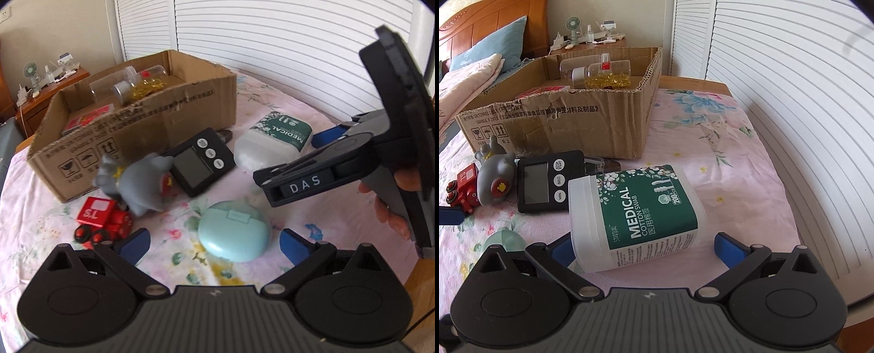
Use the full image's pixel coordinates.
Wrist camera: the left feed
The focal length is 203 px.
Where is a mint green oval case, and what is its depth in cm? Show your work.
Location: (235, 234)
Endpoints: (200, 219), (269, 242)
Apparent span = sqrt((269 - 200)^2 + (242 - 219)^2) = 73 px
Physical span: about 5.9 cm
Distance from the camera = focal length * physical span / apparent span = 203 * 5.9 / 73 = 16.4 cm
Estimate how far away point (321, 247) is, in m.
0.086
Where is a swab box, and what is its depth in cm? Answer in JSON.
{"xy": [273, 140], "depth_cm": 18.6}
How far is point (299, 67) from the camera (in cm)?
40.0
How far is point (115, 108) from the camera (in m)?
0.305
